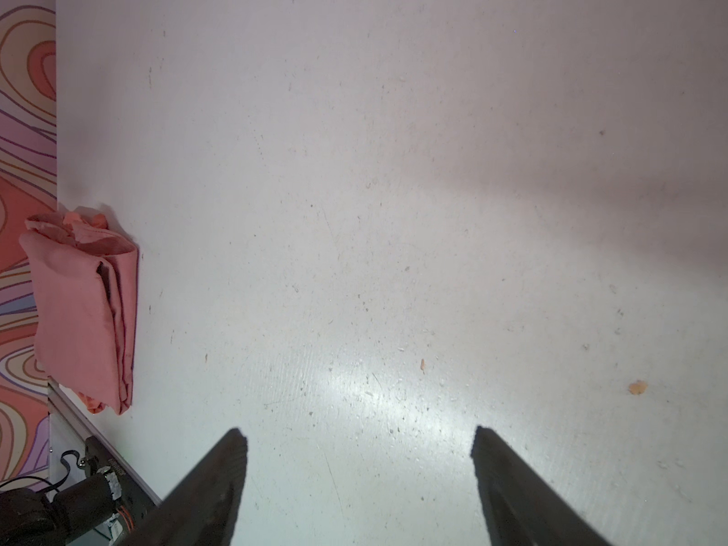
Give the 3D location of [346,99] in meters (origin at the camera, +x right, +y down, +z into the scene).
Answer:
(-0.014, -0.121, 0.227)

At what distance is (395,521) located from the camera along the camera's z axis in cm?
22.6

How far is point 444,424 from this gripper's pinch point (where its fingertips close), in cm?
13.0

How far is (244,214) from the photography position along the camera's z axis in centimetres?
28.8

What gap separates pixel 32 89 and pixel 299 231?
63.2 centimetres

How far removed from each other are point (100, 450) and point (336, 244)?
0.539 metres

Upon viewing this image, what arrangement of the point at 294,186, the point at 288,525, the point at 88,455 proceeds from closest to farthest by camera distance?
the point at 294,186, the point at 288,525, the point at 88,455

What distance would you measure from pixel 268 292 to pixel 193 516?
8.75 inches

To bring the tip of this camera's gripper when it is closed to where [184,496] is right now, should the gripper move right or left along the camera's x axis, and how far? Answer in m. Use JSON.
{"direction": "left", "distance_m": 0.037}

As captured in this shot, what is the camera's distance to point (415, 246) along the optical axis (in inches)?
8.14

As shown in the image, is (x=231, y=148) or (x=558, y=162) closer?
(x=558, y=162)

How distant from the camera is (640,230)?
0.493 ft

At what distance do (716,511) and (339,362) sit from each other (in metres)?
0.209

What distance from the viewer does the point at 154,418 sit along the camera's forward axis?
39.7cm

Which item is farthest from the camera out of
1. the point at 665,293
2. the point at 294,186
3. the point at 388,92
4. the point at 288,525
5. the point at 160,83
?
the point at 160,83

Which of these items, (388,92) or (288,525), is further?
(288,525)

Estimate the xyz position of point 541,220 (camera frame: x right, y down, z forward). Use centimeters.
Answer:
(9.7, -2.7, 17.0)

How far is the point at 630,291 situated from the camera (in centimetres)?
15.3

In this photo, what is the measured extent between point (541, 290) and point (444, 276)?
54 mm

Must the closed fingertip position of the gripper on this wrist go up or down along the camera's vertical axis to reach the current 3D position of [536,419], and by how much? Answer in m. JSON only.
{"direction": "down", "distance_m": 0.028}

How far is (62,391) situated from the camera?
0.567m

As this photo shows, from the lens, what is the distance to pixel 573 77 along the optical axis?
160 mm

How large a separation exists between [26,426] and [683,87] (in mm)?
1006

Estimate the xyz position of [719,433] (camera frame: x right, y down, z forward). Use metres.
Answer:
(0.159, 0.067, 0.141)

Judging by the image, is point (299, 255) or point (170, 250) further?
point (170, 250)

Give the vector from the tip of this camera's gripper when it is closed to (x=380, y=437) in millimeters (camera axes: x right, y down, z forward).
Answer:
(15, 64, 134)

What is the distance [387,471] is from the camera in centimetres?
22.7
